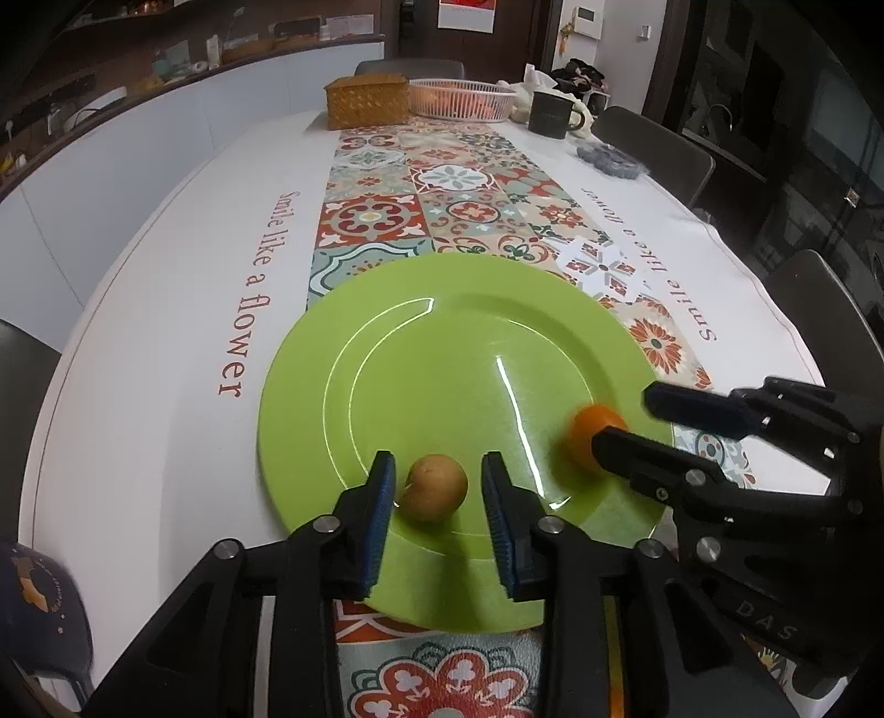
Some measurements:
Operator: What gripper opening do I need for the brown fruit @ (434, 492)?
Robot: 25 mm
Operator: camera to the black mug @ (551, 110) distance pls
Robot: 511 mm
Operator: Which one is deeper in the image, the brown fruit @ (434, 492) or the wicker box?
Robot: the wicker box
